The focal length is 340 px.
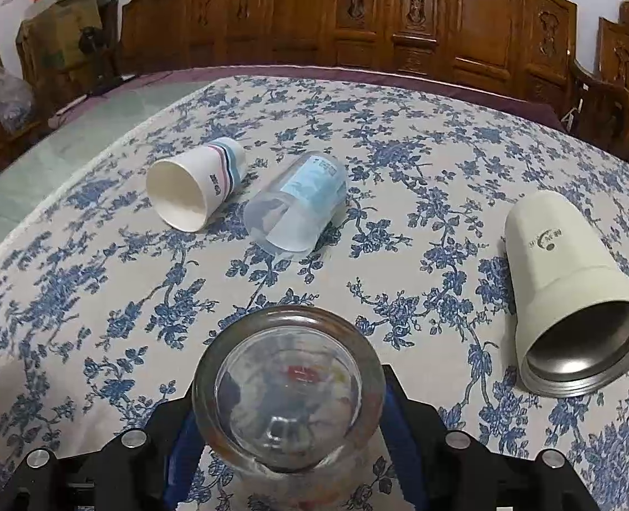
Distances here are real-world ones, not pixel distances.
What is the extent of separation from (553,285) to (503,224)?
158 millimetres

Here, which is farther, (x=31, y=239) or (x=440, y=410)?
(x=31, y=239)

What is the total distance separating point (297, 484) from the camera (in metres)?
0.07

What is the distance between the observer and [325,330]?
96mm

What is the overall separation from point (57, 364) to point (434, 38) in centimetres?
133.6

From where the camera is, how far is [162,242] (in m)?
0.29

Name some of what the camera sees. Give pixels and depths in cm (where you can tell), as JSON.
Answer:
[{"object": "cream flask", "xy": [569, 281], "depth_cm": 14.4}, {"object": "glass cup", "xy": [289, 403]}, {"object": "table", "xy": [131, 303], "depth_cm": 23.7}]

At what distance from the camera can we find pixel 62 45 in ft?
3.78

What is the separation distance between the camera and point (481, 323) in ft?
0.71

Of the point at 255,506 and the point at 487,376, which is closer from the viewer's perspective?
the point at 255,506

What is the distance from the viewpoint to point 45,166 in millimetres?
487

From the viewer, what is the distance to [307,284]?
24.6 centimetres

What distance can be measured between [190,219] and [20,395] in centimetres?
21.3

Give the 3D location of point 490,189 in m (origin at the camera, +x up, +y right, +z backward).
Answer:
(0.076, 0.193, -0.337)

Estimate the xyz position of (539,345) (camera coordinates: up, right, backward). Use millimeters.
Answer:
(-53, 145, -178)

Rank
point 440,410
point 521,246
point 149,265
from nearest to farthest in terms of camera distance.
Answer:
point 440,410, point 521,246, point 149,265

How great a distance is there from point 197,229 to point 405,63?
1.13 meters

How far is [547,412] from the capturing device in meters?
0.16
